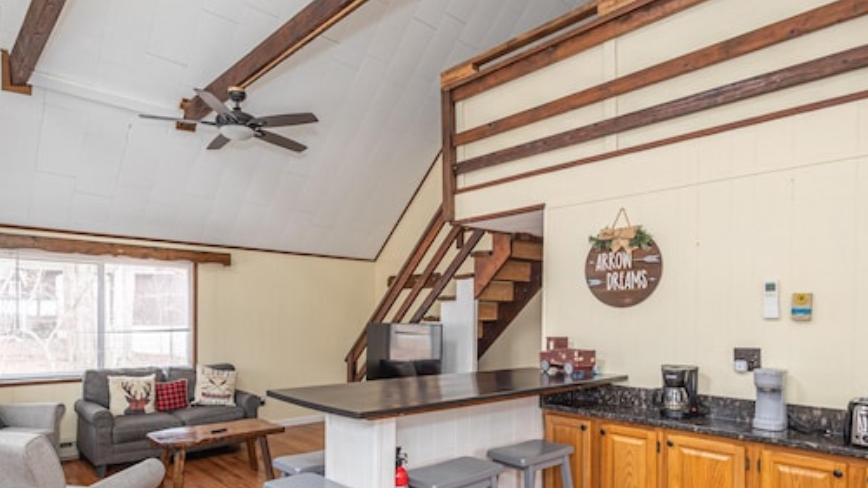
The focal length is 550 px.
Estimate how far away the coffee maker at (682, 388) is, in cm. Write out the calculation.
Edges: (679, 364), (679, 417)
True size ≈ 27.7 cm
Size in pixels = 417 − 364 = 53 px
Distance = focal length × true size / size in pixels = 550 × 27.7 / 53 = 287.5 cm
